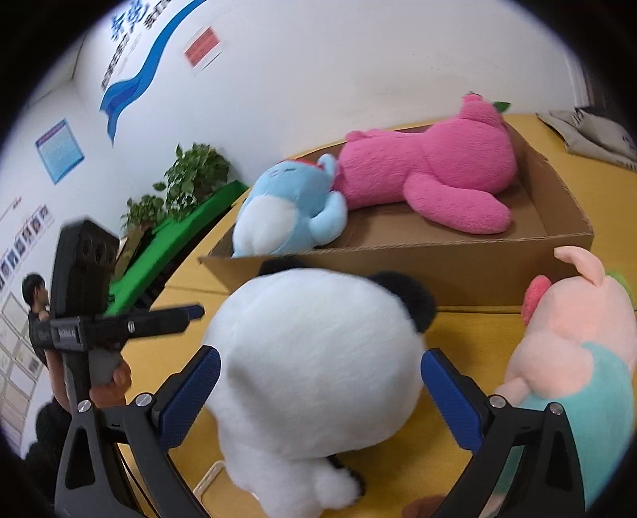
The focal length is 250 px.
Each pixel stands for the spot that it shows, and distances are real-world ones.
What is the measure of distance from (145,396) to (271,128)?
1.138 meters

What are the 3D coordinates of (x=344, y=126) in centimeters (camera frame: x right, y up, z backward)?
(9.4, 58.6, -83.5)

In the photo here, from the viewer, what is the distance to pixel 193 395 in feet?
0.262

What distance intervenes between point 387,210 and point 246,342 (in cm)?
30.0

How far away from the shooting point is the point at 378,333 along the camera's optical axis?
12.2 centimetres

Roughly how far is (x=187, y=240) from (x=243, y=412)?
3.687 ft

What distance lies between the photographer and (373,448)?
0.150 meters

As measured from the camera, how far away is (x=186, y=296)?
0.472m

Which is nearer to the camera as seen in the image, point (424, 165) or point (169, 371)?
point (424, 165)

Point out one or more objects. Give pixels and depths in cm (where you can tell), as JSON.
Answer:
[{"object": "white panda plush", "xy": [318, 375], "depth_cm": 11.5}, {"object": "pig plush", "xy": [573, 358]}]

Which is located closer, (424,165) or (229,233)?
(424,165)

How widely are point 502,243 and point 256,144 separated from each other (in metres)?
1.181

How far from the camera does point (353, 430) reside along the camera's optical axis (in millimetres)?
115

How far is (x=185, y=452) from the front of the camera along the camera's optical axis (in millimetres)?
200

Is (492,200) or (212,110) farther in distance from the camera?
(212,110)

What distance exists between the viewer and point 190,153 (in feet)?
3.606

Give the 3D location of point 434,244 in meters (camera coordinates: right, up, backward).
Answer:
(0.081, 0.022, -0.161)

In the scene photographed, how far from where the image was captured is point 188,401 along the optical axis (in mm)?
75
